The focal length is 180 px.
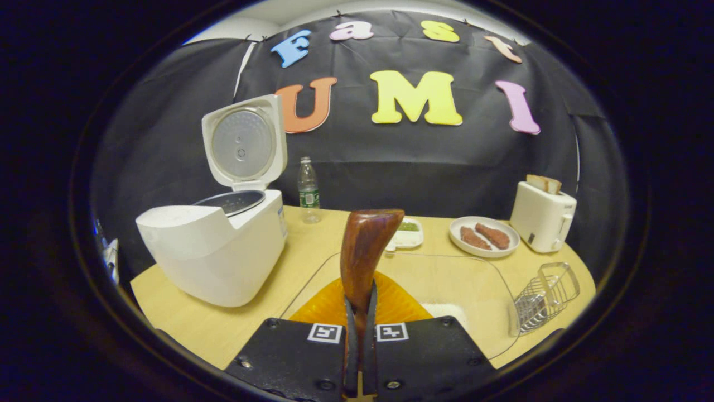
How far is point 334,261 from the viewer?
1.194 ft

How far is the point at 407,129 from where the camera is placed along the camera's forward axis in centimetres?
59.3

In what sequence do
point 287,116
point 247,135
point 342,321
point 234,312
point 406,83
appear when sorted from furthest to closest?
point 287,116
point 406,83
point 247,135
point 234,312
point 342,321

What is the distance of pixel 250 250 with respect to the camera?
21.9 centimetres

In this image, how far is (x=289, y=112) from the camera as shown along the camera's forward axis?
2.049 feet

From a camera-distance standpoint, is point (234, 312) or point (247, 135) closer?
point (234, 312)

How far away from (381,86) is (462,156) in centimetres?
44.7

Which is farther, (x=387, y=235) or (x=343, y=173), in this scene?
(x=343, y=173)

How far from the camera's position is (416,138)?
0.59 m

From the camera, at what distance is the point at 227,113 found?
0.918 feet

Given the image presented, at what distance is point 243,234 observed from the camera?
8.01 inches

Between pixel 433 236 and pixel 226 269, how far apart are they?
470 millimetres

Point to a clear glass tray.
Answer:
(474, 285)

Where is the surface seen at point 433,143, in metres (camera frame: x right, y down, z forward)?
(0.276, -0.257, 0.581)

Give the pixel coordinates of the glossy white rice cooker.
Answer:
[217,251]

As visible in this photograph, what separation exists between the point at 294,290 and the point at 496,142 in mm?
819

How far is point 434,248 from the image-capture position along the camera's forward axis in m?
0.39

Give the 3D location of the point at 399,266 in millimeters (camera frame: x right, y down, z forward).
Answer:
(83, 143, 339)

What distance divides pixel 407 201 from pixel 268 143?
1.716ft
